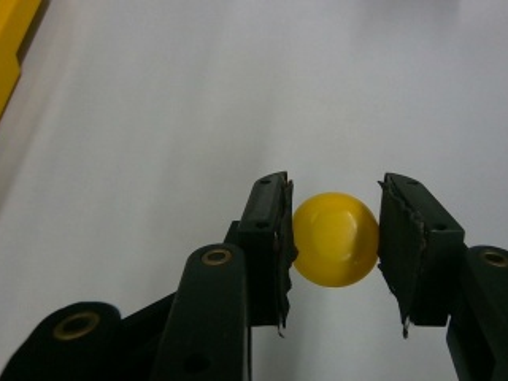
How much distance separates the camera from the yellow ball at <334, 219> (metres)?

0.088 m.

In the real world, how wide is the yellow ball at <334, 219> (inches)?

0.8 in.

